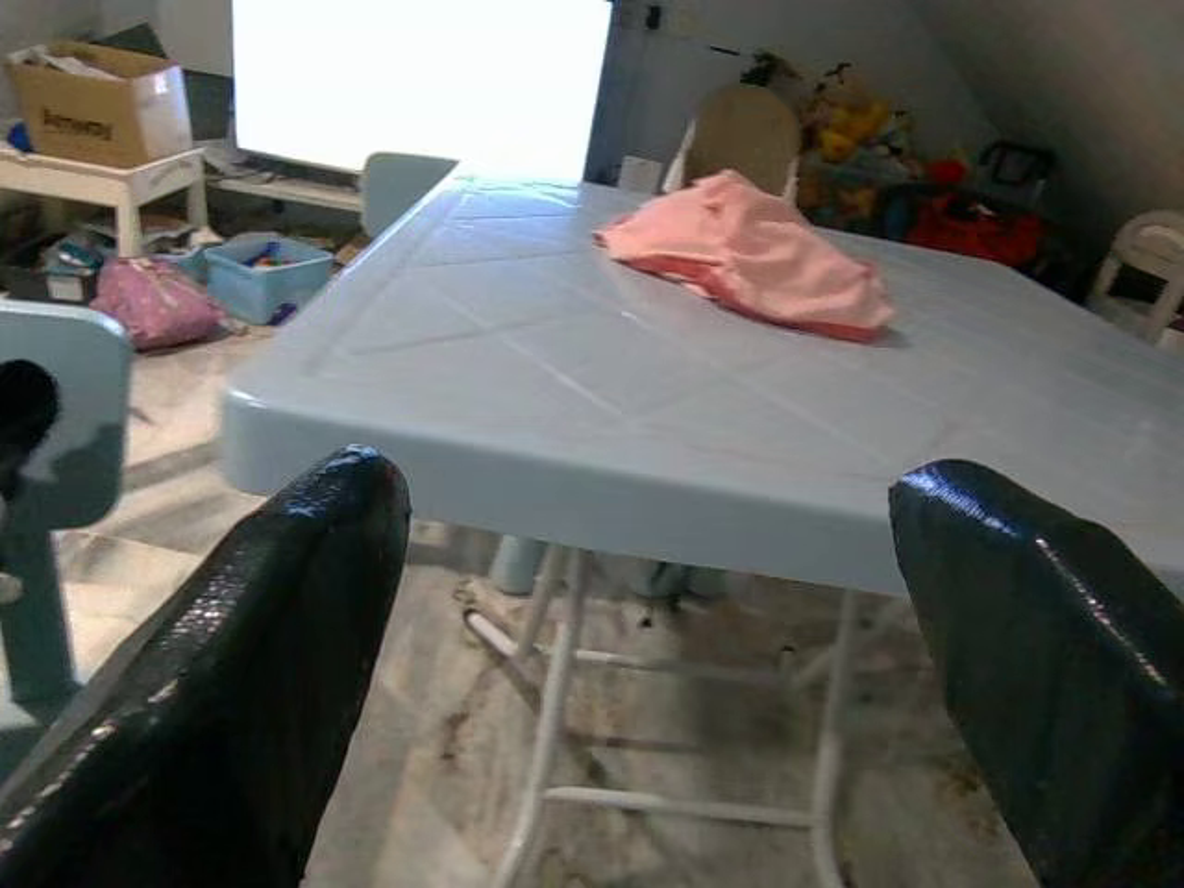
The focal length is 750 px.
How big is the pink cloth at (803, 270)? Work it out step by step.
Actual size ≈ 22.4 cm
Opposite edges: (646, 203), (893, 308)
Size in the image = √((893 − 646)² + (308 − 203)²) = 268 px
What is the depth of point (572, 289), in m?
0.507
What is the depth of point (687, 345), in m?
0.454
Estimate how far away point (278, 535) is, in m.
0.071
